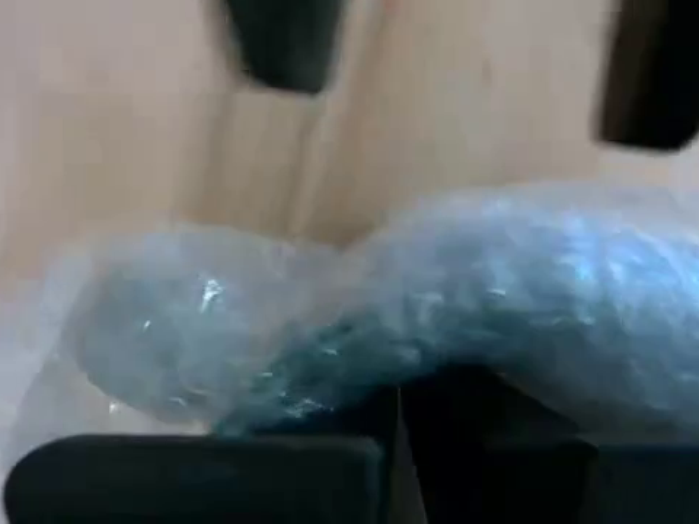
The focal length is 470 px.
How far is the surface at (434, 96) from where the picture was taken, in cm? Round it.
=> 12 cm
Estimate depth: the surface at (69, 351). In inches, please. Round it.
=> 5 in
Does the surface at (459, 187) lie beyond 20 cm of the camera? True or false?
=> false
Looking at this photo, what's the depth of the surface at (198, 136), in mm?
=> 116 mm
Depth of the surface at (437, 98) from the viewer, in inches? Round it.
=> 5 in
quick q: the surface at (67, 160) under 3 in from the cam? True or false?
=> false
